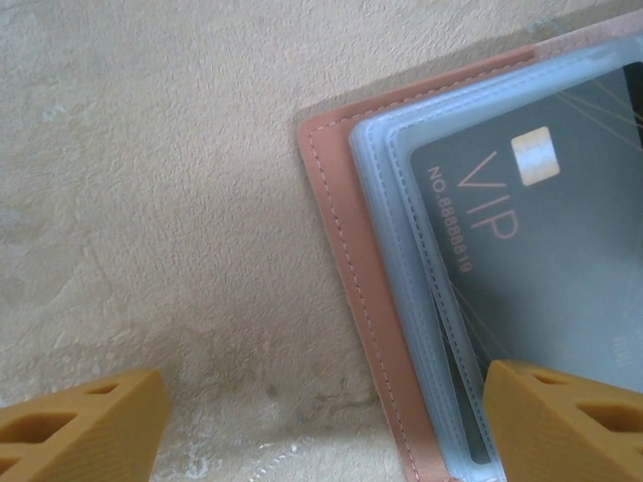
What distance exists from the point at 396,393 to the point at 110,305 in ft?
0.252

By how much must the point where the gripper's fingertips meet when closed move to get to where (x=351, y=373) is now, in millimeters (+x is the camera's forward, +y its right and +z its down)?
(10, 8, 1)

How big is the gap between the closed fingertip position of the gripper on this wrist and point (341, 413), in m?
0.017

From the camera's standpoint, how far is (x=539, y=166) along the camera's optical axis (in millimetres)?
88

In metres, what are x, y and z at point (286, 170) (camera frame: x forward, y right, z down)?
(0.098, -0.008, -0.017)

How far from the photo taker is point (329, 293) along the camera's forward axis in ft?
0.332

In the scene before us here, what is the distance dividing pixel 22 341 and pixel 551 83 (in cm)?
14.1

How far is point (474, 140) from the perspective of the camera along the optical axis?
87 millimetres

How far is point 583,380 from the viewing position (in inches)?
3.09

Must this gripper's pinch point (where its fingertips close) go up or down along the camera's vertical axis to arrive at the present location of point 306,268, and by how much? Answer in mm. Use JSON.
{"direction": "up", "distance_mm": 27}

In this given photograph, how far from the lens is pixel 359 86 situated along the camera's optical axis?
0.098m

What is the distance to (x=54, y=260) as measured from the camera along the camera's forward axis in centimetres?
9.7

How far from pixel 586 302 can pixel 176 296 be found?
0.100 m

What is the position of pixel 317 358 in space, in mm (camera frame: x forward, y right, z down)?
(102, 0, 32)

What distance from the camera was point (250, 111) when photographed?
0.097 metres

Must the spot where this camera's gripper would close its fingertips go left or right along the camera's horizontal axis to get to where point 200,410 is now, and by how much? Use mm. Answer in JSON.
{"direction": "left", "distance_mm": 31}

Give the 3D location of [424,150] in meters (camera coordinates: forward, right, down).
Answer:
(0.087, 0.024, -0.020)

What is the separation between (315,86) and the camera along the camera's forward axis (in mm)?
97

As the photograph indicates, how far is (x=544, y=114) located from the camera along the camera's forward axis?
0.286 feet

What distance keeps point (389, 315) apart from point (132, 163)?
7.5 cm

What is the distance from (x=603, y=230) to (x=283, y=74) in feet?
0.278

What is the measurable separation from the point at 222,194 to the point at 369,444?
3.03 inches
